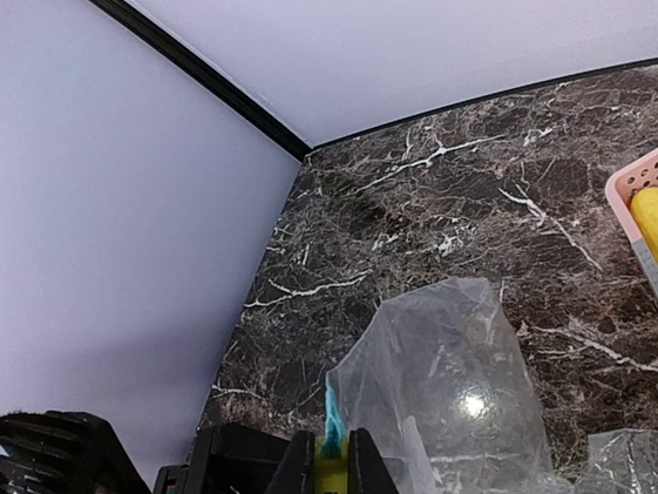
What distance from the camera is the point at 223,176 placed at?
77.1cm

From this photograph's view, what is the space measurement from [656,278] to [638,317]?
0.09 m

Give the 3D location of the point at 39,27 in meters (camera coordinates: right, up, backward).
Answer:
(-0.518, 0.389, -0.513)

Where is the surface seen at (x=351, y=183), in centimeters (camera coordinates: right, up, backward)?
(3.8, 10.7, -67.6)

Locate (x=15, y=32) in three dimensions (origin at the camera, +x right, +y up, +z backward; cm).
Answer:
(-54.8, 37.2, -48.2)

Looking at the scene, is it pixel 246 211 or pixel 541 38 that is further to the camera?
pixel 246 211

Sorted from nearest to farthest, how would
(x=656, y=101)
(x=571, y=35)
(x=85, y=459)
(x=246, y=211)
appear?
1. (x=85, y=459)
2. (x=656, y=101)
3. (x=571, y=35)
4. (x=246, y=211)

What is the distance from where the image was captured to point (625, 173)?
0.865ft

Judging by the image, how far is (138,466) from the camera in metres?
0.60

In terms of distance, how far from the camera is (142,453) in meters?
0.61

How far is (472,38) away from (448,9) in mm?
54

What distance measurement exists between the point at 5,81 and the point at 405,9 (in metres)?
0.65

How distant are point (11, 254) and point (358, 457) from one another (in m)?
0.65

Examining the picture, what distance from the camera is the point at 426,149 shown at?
58.3 cm

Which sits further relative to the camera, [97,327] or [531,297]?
[97,327]

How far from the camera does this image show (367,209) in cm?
61.4

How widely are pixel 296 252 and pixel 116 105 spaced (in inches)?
16.71

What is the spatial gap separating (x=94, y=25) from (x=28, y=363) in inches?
23.89

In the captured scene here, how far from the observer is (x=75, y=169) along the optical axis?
57.3 centimetres

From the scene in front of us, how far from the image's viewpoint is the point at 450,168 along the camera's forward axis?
53.0 centimetres

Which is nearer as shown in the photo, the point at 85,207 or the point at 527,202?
the point at 527,202

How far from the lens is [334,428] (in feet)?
0.29

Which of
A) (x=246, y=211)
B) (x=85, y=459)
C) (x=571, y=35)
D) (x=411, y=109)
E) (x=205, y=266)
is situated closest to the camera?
(x=85, y=459)
